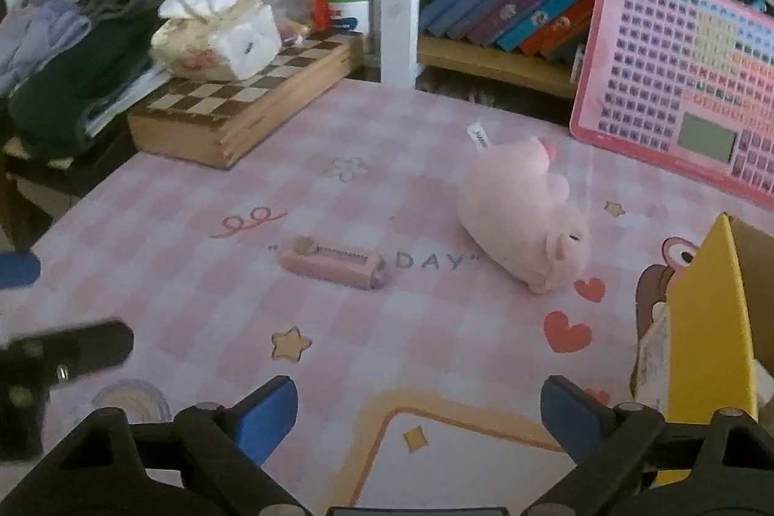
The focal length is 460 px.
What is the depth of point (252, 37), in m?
0.420
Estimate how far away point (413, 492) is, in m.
0.220
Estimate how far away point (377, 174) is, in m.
0.405
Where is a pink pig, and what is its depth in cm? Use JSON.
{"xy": [524, 227], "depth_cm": 29.2}
